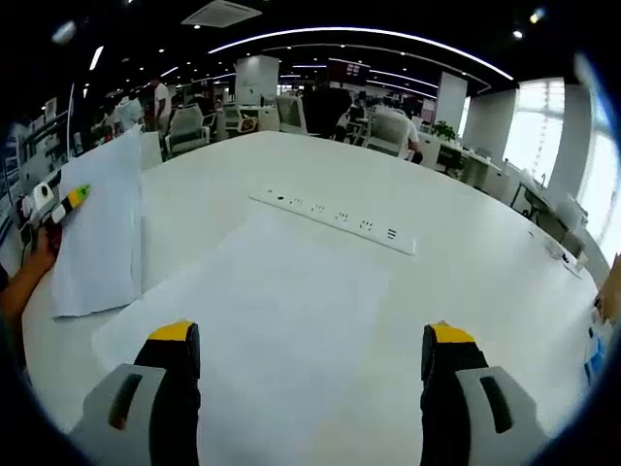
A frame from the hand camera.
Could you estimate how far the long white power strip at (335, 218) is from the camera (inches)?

12.6 in.

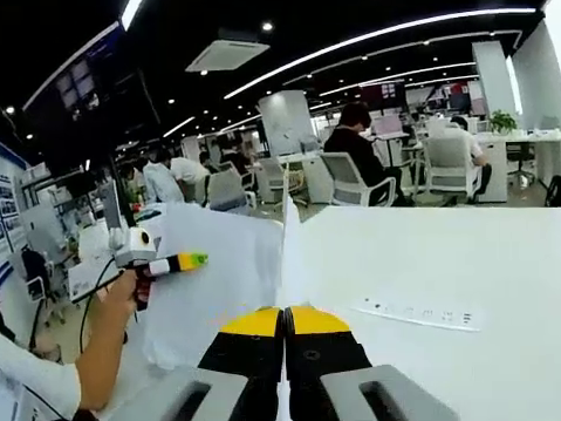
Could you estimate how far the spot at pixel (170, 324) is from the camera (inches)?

14.5 in.

